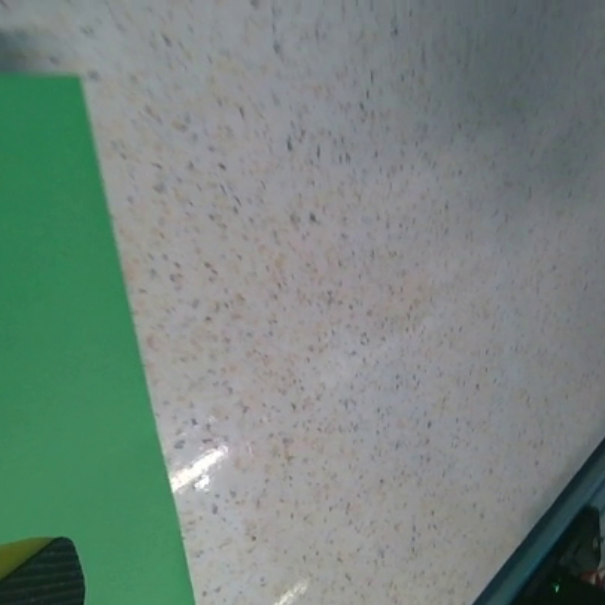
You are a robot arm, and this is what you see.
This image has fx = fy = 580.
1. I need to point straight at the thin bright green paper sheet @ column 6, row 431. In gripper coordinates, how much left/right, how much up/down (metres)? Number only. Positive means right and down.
[-0.101, 0.025]
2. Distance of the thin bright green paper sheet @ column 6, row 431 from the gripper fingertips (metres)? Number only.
0.128
